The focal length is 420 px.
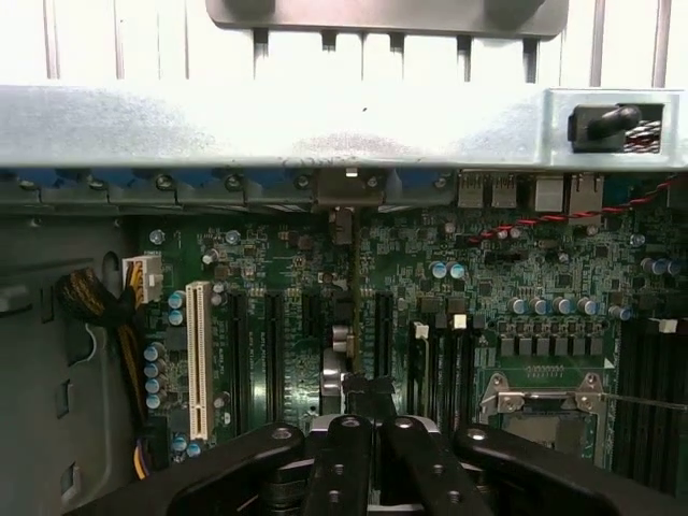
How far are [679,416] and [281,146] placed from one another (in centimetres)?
29.3

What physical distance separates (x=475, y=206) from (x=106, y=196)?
6.67 inches

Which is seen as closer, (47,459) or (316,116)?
(316,116)

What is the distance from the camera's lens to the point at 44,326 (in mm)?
168

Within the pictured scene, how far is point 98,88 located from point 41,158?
0.018 meters

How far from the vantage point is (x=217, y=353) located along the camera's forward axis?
24.0cm

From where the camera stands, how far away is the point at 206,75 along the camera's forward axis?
244 millimetres

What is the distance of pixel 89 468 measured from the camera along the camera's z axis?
200 mm

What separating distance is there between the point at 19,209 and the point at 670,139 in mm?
179

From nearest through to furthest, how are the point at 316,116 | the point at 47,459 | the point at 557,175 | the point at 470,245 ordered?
the point at 316,116
the point at 47,459
the point at 557,175
the point at 470,245

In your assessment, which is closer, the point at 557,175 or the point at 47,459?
the point at 47,459

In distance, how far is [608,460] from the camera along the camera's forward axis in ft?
0.825

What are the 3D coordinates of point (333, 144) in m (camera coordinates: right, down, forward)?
(-0.002, -0.024, 0.084)

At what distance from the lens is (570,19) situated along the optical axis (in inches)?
9.70

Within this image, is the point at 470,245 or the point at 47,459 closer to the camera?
the point at 47,459

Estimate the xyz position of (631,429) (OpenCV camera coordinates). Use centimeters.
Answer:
(17.2, 9.9, 24.9)

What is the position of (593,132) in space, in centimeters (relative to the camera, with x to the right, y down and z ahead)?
(5.0, -2.6, 8.4)

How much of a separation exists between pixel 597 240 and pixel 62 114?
25.6 centimetres

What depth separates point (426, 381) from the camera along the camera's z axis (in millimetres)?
236

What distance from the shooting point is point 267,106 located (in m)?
0.083

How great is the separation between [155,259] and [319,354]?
104 mm

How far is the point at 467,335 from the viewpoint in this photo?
9.39 inches

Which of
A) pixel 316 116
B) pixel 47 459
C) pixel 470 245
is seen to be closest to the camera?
pixel 316 116
